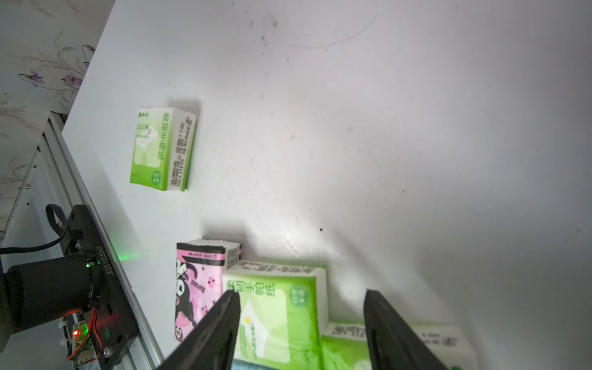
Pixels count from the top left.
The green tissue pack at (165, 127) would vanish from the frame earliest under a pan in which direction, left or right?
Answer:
right
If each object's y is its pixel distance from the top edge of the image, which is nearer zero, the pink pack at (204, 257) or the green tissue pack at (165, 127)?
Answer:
the green tissue pack
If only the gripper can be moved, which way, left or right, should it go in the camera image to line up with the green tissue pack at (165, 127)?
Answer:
left
